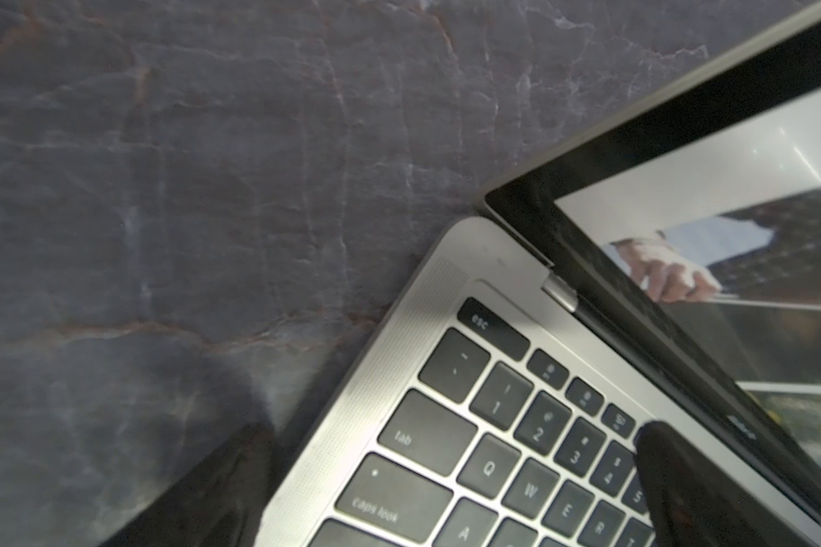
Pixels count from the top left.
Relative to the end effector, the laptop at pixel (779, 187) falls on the right.
